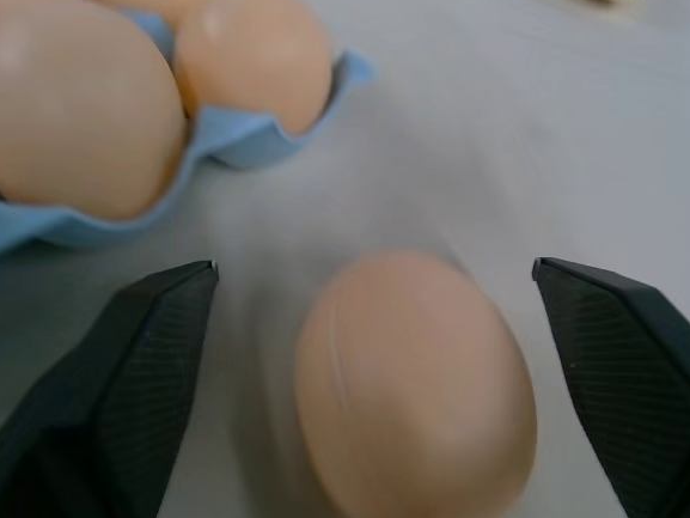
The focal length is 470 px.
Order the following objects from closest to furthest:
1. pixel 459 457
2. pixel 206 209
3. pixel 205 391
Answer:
pixel 459 457, pixel 205 391, pixel 206 209

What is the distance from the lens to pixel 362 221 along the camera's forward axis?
0.429 ft

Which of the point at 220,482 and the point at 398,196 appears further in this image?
the point at 398,196

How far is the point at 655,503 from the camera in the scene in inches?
2.54

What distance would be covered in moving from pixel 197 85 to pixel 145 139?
0.023 meters

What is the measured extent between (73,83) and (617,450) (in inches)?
4.49

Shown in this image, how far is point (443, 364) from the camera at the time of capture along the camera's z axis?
7.5 centimetres

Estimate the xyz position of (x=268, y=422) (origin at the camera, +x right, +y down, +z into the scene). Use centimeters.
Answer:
(-1.5, 3.2, 9.4)

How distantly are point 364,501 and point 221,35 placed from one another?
0.102 meters

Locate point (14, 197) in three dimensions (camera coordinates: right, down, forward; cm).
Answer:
(-6.5, -1.2, 9.2)

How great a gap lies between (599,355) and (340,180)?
0.277ft

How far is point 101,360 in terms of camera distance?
62 millimetres

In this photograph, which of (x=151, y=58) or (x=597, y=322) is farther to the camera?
(x=151, y=58)

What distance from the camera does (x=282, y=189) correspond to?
13.3 centimetres

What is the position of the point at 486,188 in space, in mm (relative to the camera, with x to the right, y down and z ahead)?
(44, -22, 147)

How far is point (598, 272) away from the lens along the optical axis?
0.285 feet

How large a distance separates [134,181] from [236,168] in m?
0.040

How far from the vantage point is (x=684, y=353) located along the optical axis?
62mm

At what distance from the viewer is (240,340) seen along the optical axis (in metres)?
0.104

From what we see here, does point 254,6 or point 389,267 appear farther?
point 254,6

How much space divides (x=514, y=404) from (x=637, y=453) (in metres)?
0.018

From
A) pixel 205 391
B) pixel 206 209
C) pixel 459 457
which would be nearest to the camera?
pixel 459 457

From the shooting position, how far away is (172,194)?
0.105 m
